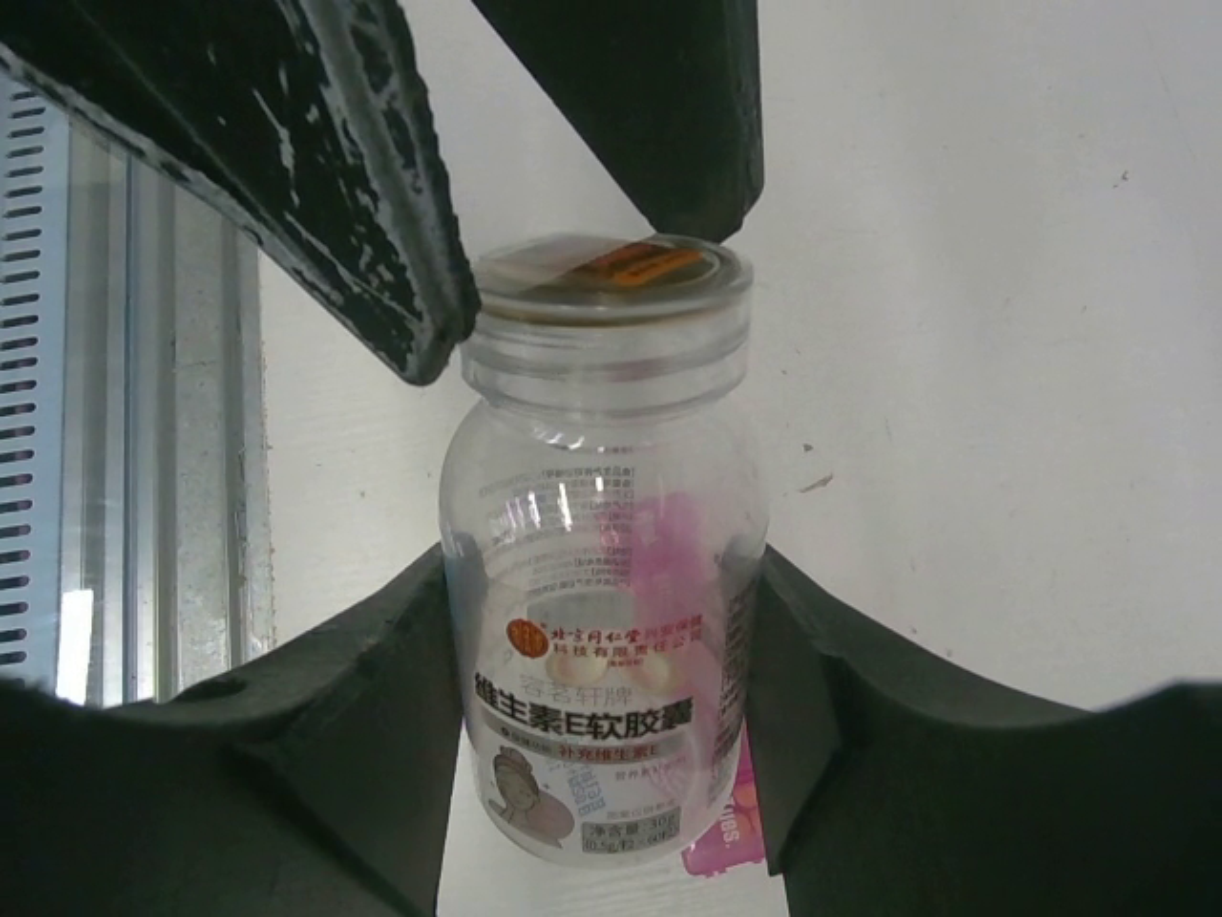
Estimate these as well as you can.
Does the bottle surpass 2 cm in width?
Yes
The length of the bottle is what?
9.7 cm
